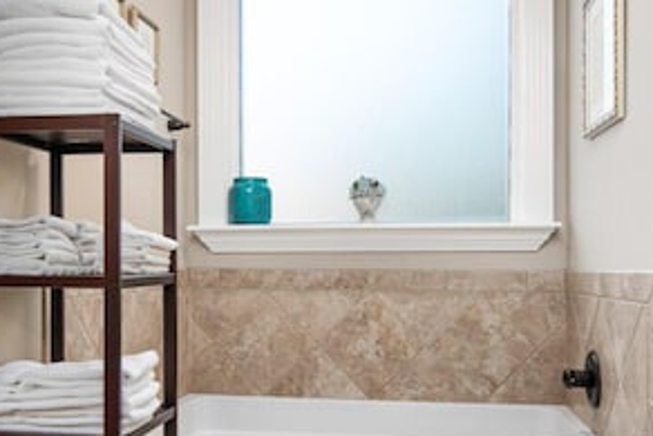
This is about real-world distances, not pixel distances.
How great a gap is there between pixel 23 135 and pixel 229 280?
1.35 meters

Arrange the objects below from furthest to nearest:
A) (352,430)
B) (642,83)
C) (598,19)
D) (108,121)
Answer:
(352,430), (598,19), (642,83), (108,121)

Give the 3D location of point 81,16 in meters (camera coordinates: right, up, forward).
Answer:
(-0.50, 0.40, 1.48)

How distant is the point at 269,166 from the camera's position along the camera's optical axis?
2985 mm

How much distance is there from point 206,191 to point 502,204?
3.93 feet

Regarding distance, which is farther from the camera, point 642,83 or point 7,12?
point 642,83

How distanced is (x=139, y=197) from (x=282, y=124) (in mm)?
817

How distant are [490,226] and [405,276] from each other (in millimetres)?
374

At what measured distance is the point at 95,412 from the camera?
138 cm

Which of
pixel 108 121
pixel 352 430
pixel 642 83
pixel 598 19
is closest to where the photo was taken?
pixel 108 121

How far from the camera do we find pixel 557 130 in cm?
273

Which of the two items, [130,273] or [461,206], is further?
[461,206]

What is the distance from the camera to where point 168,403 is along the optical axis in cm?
168

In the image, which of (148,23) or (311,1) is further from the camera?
(311,1)

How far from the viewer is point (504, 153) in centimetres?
286

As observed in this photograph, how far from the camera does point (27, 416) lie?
139 centimetres

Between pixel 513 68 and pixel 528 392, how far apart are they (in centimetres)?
126

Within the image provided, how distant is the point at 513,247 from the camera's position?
270 centimetres

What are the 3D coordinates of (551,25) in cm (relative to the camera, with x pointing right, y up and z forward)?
(86, 72, 275)

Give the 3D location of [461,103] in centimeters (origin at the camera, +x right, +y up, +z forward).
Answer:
(55, 45, 290)

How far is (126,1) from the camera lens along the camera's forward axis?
2.38m

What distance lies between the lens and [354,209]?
2.91 meters

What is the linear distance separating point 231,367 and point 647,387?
5.41 ft
